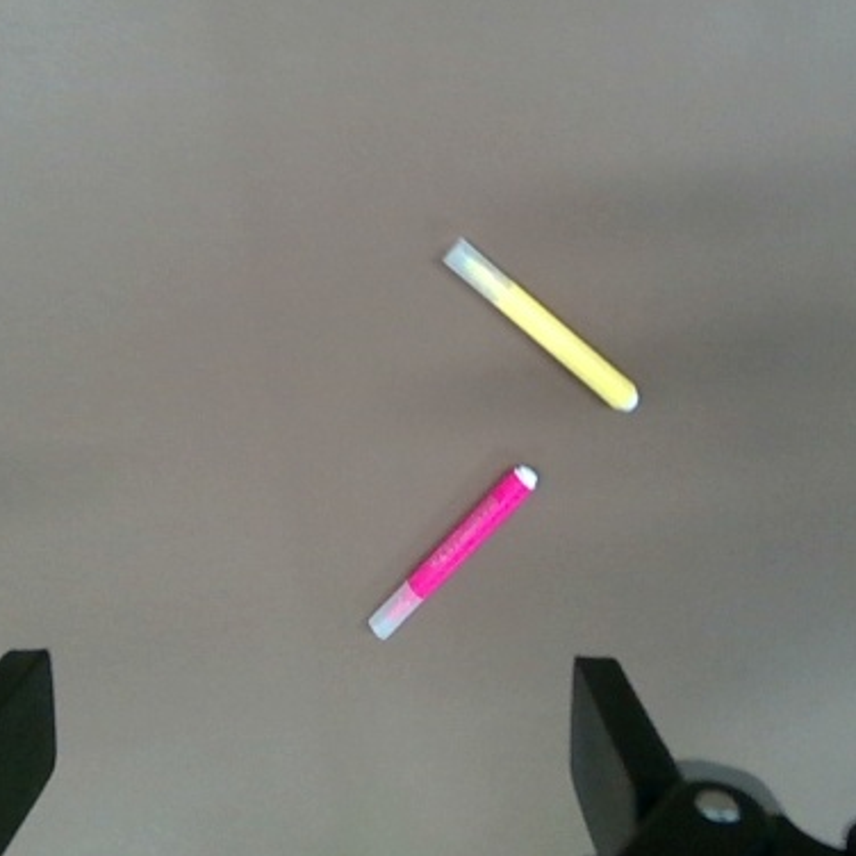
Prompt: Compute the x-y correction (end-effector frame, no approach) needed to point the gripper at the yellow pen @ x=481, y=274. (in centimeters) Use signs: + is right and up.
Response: 6.6, 6.8

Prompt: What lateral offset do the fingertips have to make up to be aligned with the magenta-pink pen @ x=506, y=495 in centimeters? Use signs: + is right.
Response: 8.6

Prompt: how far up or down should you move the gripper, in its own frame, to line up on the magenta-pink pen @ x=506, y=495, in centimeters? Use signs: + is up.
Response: -5.7

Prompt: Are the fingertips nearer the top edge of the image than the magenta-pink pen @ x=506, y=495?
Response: no

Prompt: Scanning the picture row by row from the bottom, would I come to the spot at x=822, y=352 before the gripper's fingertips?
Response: no

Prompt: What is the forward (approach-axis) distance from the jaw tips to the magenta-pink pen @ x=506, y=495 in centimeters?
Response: 32.7

